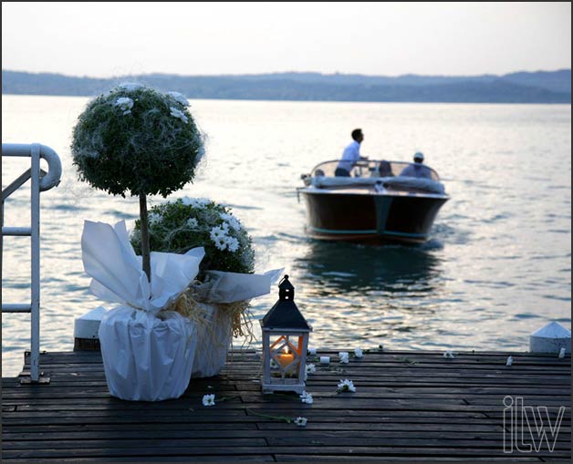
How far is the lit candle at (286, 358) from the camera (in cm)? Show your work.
Edges: (279, 363), (292, 350)
Actual span ≈ 10.7 cm
Apparent span = sqrt((292 - 279)^2 + (363 - 350)^2) = 18 px
Focal length ≈ 900 px
Distance = focal length * actual span / apparent span = 900 * 10.7 / 18 = 535.0 cm
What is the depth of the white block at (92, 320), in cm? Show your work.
Edges: (74, 337), (106, 309)
Actual span ≈ 29.4 cm
Apparent span = sqrt((106 - 74)^2 + (337 - 309)^2) = 43 px
Distance = focal length * actual span / apparent span = 900 * 29.4 / 43 = 615.3 cm
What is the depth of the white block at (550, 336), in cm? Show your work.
Edges: (529, 338), (571, 338)
Actual span ≈ 29.8 cm
Apparent span = 571 - 529 = 42 px
Distance = focal length * actual span / apparent span = 900 * 29.8 / 42 = 638.6 cm
